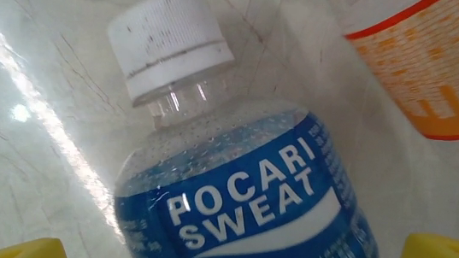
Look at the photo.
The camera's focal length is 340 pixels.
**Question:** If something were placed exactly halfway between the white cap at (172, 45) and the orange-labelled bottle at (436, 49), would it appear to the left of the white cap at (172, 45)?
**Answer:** no

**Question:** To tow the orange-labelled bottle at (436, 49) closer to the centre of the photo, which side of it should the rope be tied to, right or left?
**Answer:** left

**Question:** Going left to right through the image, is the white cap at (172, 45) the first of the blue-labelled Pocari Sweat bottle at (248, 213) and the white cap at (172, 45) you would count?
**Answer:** yes

